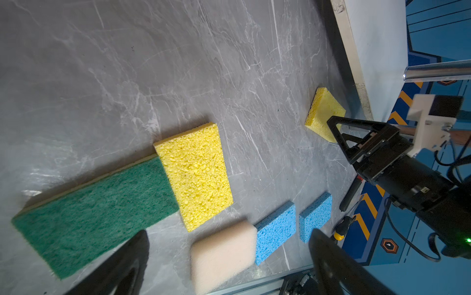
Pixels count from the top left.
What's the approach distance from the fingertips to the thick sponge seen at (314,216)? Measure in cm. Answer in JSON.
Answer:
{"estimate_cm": 23}
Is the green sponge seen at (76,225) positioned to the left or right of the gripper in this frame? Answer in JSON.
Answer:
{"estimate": "left"}
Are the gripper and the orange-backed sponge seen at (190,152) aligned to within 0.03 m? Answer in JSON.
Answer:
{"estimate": false}
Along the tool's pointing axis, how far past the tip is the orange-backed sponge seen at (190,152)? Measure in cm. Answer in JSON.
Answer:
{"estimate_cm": 11}
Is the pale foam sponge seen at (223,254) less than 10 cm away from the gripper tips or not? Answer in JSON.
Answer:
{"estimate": false}
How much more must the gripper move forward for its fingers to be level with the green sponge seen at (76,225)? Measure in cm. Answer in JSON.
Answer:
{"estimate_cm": 4}
